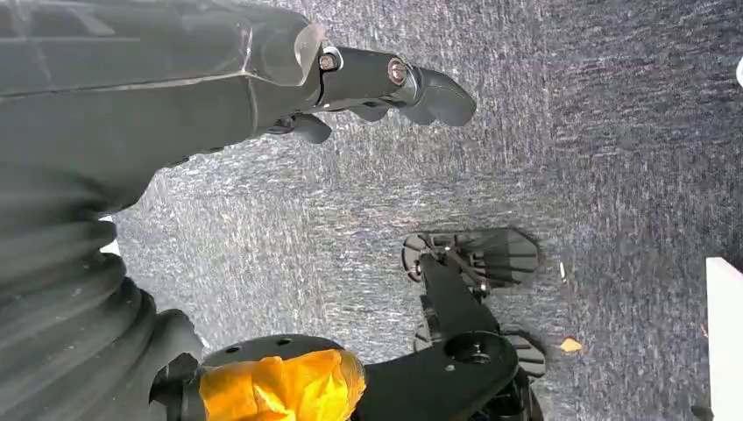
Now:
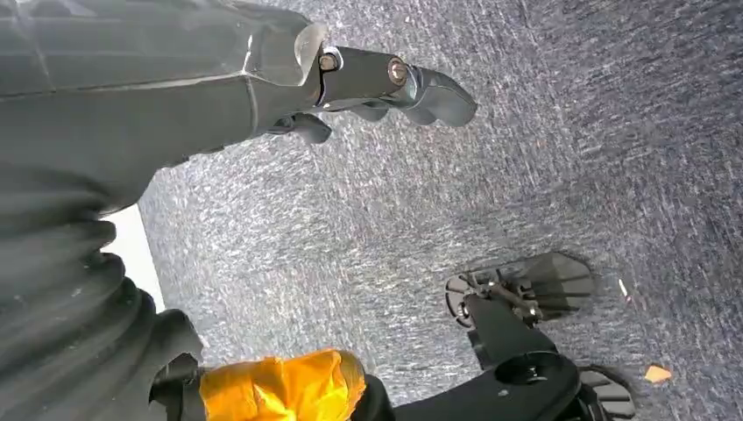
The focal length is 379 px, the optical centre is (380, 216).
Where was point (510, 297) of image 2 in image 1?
[461, 263]
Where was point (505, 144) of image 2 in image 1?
[487, 116]
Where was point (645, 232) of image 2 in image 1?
[594, 225]
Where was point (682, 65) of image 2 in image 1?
[669, 75]
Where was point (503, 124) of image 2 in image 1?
[490, 96]
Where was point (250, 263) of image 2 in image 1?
[209, 185]
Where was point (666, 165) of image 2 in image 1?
[628, 168]
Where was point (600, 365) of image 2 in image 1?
[526, 331]
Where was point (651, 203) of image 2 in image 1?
[606, 200]
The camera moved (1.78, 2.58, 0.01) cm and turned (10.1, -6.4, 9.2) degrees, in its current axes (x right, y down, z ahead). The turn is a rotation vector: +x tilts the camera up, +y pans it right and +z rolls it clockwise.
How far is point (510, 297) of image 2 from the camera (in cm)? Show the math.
In image 1: (461, 263)
Lens distortion: small
Corrected for the turn = (461, 263) rotated by (-10.1, 6.4, -9.2) degrees = (523, 317)
Parallax in y = 317 - 297 = 20 px
Pixels from centre = 317 - 216 = 101 px
Depth = (focal length · move down - pixels from centre · move ahead) / parallax = (379 · 2.58 - 101 · 0.01) / 20 = (977.82 - 1.01) / 20 = 976.81 / 20 = 48.8 cm
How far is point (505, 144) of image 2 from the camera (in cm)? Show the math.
In image 1: (487, 116)
Lens distortion: small
Corrected for the turn = (487, 116) rotated by (-10.1, 6.4, -9.2) degrees = (517, 163)
Parallax in y = 163 - 144 = 19 px
Pixels from centre = 163 - 216 = -53 px
Depth = (focal length · move down - pixels from centre · move ahead) / parallax = (379 · 2.58 - (-53) · 0.01) / 19 = (977.82 - (-0.53)) / 19 = 978.35 / 19 = 51.5 cm
